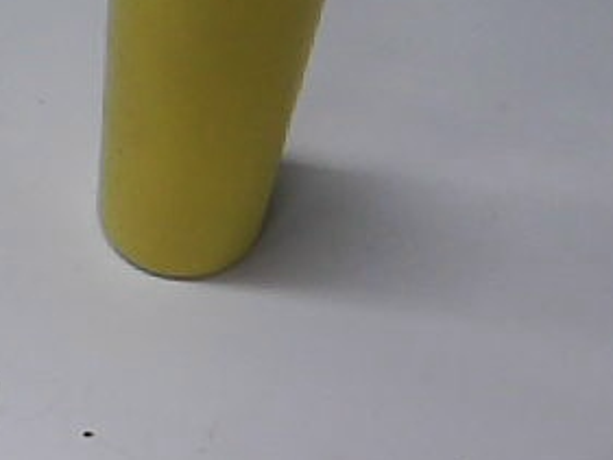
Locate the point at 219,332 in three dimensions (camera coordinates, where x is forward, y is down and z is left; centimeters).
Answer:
(38.2, 3.7, 3.1)

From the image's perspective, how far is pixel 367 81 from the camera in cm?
47.1

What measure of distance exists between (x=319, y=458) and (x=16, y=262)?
0.129 metres

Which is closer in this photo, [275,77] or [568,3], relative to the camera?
[275,77]

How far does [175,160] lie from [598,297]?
0.184 metres

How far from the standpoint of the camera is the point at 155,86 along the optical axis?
1.025 ft

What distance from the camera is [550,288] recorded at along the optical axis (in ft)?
1.389

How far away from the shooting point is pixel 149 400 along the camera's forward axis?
1.181ft

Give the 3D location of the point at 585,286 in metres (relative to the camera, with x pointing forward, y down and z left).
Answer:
(0.427, 0.022, -0.108)

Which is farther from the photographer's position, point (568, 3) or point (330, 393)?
point (568, 3)

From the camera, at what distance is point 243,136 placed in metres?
0.331

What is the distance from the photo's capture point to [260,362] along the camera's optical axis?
1.238 feet

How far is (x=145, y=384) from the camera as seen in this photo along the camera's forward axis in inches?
14.29

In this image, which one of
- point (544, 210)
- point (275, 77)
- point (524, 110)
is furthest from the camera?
point (524, 110)

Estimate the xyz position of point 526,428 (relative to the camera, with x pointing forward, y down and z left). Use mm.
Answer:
(383, 70, -77)

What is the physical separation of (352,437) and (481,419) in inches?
1.89

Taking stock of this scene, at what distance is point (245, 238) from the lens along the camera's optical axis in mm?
388

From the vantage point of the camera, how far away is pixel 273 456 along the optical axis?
0.357m

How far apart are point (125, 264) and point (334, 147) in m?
0.106

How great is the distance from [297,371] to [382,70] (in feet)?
0.521

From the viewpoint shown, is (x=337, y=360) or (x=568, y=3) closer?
(x=337, y=360)

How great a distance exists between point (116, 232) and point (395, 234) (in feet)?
0.366

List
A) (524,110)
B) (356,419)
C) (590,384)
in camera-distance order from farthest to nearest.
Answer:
(524,110) > (590,384) > (356,419)
